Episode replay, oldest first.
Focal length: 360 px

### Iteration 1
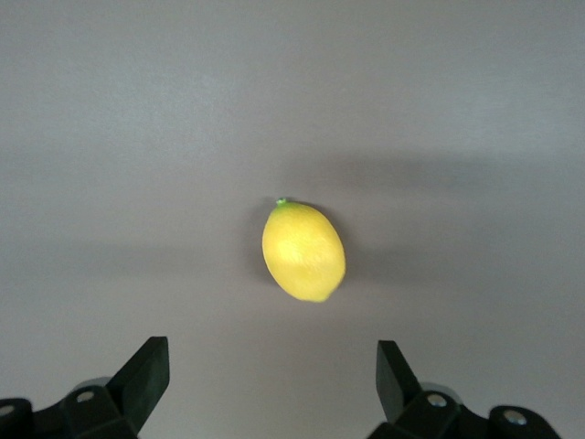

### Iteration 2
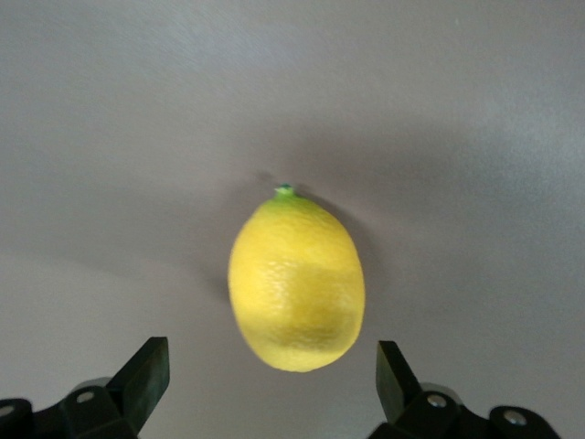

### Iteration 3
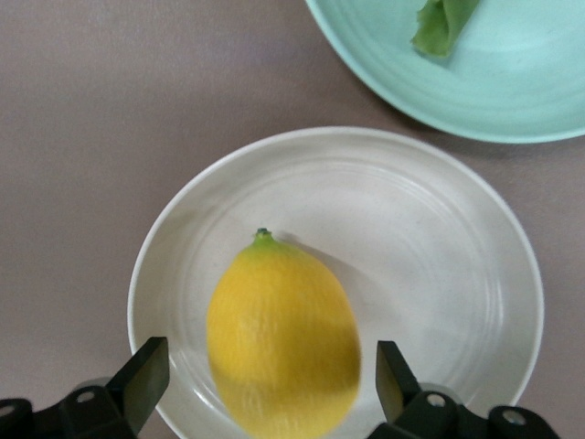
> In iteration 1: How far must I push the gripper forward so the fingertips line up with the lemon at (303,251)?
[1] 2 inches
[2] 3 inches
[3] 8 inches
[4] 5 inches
4
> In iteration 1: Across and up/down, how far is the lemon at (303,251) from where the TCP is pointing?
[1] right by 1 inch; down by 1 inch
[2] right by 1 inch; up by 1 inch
2
